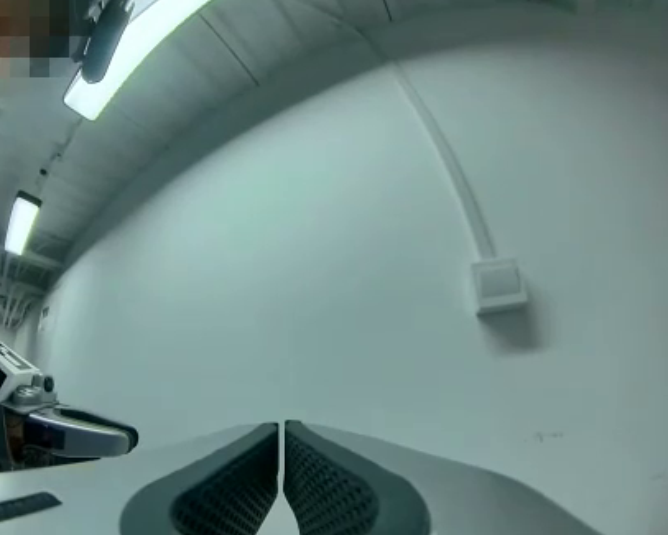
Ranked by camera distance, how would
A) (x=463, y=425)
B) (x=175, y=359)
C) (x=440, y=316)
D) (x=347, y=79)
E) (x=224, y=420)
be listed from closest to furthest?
(x=463, y=425), (x=440, y=316), (x=224, y=420), (x=175, y=359), (x=347, y=79)

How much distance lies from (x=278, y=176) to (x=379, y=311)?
53.5 cm

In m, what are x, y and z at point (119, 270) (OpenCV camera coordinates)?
(-1.160, -0.018, 1.054)

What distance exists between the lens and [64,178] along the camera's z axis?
48.15 inches

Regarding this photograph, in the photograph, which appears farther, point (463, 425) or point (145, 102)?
point (145, 102)

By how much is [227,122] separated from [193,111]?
33.7 centimetres

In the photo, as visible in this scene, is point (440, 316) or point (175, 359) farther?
point (175, 359)

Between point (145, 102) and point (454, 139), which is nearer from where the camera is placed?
point (454, 139)

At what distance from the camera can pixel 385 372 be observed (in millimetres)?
451

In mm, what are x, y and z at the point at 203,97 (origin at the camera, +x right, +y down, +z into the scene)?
(-660, -959, 1132)

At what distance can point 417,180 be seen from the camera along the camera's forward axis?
23.17 inches

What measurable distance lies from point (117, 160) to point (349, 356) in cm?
195.8

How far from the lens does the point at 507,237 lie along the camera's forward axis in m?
0.467

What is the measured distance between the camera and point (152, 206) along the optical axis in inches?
44.01

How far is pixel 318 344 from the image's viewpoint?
0.519 meters

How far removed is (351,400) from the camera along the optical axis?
0.448m

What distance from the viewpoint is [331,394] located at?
0.466 metres

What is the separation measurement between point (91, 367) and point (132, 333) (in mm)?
526

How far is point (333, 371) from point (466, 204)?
447 mm

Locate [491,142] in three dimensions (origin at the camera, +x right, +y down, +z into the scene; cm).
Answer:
(38.4, -30.4, 55.6)

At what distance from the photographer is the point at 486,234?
1.588ft

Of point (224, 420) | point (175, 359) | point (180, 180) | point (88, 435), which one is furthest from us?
point (180, 180)

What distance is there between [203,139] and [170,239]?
610 millimetres
